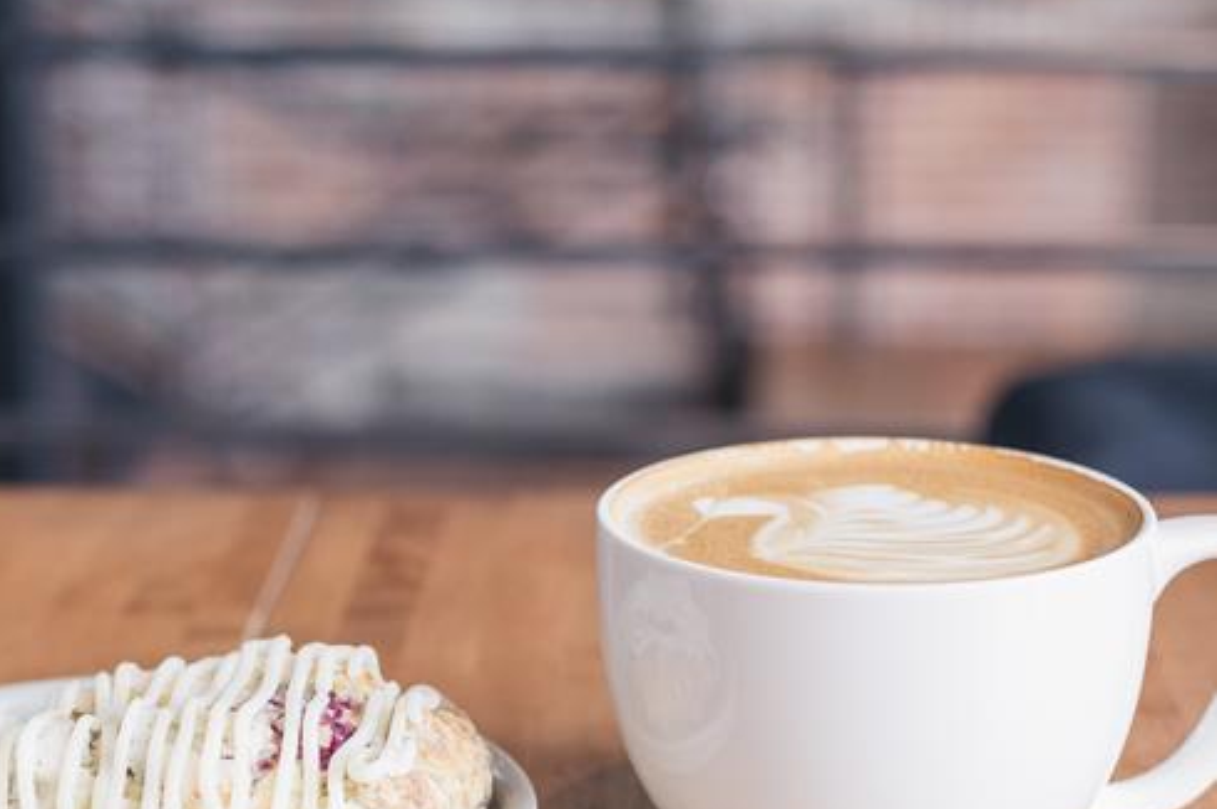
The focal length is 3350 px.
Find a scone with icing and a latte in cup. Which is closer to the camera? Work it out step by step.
Scone with icing: at (177, 800), depth: about 57.6 cm
Latte in cup: at (873, 509), depth: about 64.5 cm
Depths: 57.6 < 64.5
Closer to the camera: scone with icing
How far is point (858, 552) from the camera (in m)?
0.617
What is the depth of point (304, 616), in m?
0.839
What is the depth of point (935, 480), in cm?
66.5
